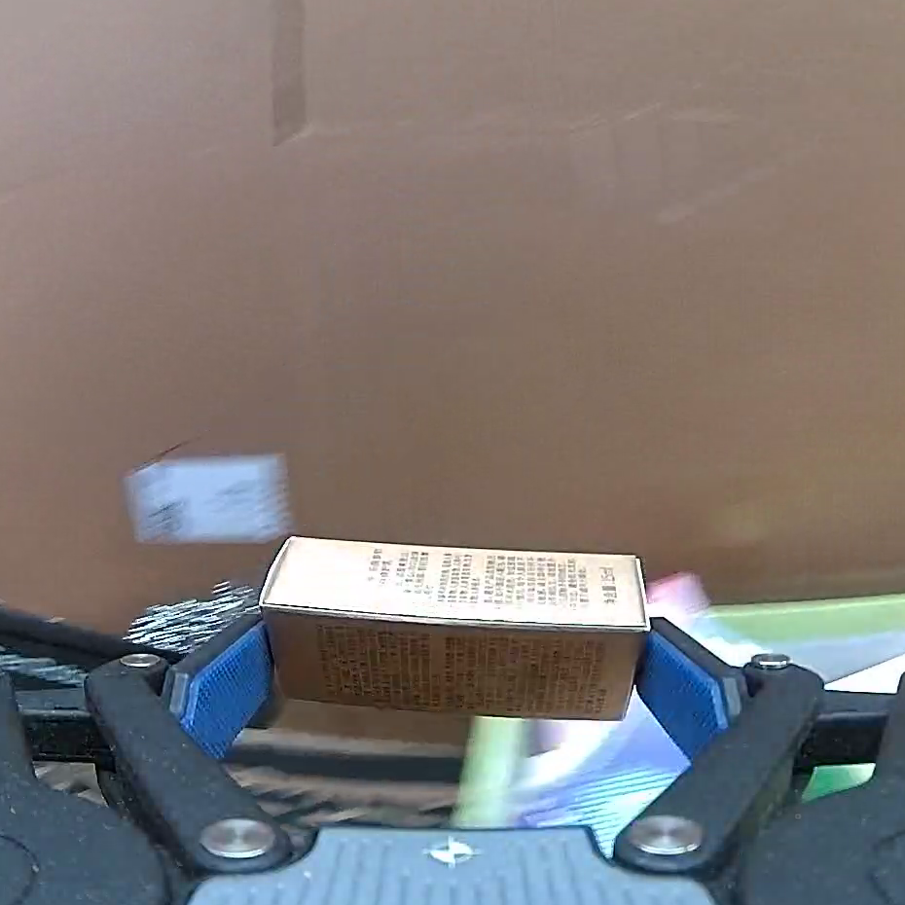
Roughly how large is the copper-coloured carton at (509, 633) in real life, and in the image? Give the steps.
Real span ≈ 6.5 cm
Edge pixels: (265, 619), (645, 641)
Apparent span = √((645 - 265)² + (641 - 619)²) = 381 px
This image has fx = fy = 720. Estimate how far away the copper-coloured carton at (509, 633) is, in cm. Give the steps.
Depth = focal length · real span / apparent span = 720 · 6.5 / 381 = 12.3 cm
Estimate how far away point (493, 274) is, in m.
0.307
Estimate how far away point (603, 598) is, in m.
0.123
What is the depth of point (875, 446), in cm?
29.8
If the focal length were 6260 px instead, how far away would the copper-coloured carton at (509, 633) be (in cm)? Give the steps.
Depth = focal length · real span / apparent span = 6260 · 6.5 / 381 = 106.8 cm
